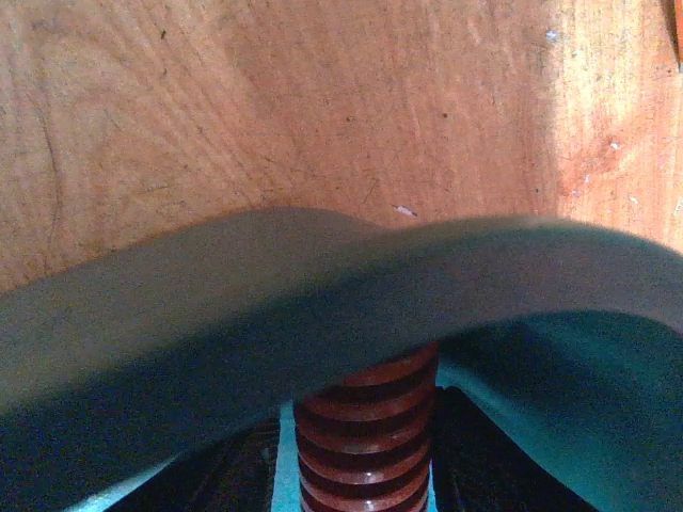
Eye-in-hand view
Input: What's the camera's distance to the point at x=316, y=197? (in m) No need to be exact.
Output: 0.09 metres
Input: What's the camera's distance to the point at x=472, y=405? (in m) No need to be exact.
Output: 0.08 metres
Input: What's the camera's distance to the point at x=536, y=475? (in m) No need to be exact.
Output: 0.06 metres
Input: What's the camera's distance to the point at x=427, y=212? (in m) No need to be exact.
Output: 0.10 metres
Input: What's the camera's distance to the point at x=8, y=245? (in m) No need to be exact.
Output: 0.07 metres
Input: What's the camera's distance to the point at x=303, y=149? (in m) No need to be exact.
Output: 0.08 metres
